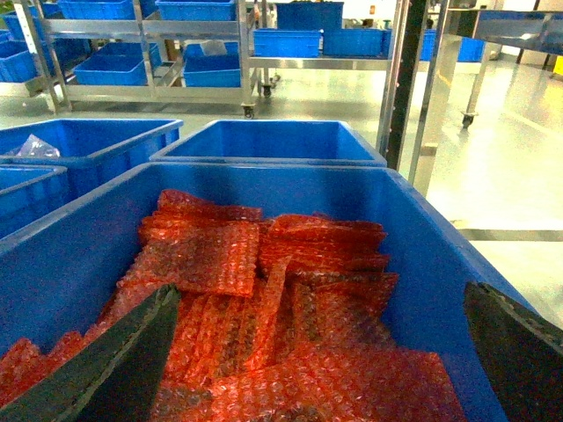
**Question:** From where the camera stands, is the packet tote @ 413,228 or point 304,251 closer?
a. point 304,251
b. the packet tote @ 413,228
**Answer:** b. the packet tote @ 413,228

**Question:** Estimate depth: the red packets @ 265,307.
a. 1.05 m
b. 0.32 m
c. 0.58 m
**Answer:** b. 0.32 m

**Question:** depth of point 130,141
a. 0.24 m
b. 0.64 m
c. 0.40 m
d. 0.15 m
**Answer:** b. 0.64 m

**Question:** Which is the far one, point 281,309 or point 351,351?
a. point 351,351
b. point 281,309
**Answer:** b. point 281,309

**Question:** Is point 326,272 located more distant from the camera compared to point 169,125?
a. No
b. Yes
**Answer:** a. No

**Question:** Tell me the distance from the viewpoint to point 194,389.
a. 0.23 m
b. 0.43 m
**Answer:** a. 0.23 m

